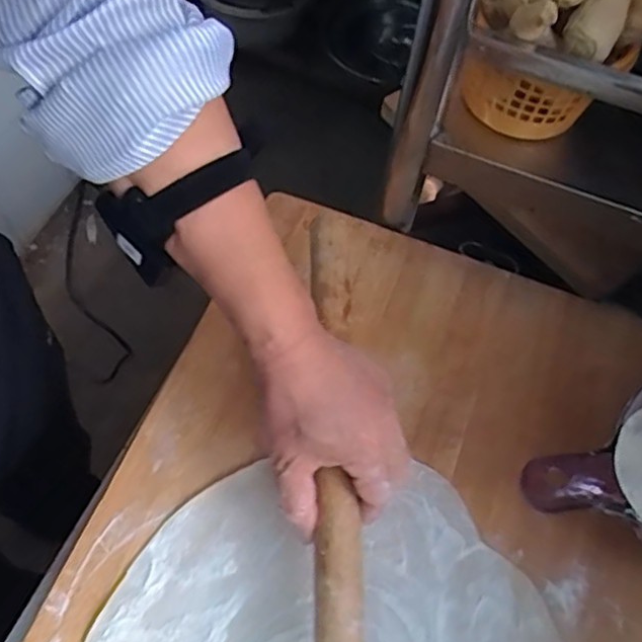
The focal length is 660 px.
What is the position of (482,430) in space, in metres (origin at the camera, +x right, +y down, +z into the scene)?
(0.128, 0.086, 0.524)

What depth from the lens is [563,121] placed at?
1.563 feet

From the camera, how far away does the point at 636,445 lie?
48.6 centimetres

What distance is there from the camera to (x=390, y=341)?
1.836ft

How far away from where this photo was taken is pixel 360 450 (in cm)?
40.4

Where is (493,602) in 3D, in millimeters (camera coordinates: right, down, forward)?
(119, 193, 465)

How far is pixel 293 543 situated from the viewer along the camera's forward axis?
1.545 ft

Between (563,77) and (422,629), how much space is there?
382mm

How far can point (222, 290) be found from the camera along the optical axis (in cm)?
39.8

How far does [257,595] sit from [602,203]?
375mm

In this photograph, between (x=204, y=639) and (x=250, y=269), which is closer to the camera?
(x=250, y=269)

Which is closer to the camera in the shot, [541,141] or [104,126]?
[104,126]

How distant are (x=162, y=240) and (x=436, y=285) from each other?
26.3cm

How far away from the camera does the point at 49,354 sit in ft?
2.051

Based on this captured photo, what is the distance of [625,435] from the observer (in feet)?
1.595

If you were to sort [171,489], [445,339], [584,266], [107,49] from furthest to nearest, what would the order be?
[584,266], [445,339], [171,489], [107,49]

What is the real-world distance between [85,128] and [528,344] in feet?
1.251

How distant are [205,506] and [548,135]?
14.96 inches

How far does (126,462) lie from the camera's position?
0.497m

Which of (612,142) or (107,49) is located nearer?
(107,49)

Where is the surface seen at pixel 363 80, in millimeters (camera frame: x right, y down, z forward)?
(96, -548, 1469)

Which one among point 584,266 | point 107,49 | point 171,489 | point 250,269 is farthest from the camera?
point 584,266

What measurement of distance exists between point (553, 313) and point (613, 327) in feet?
0.172
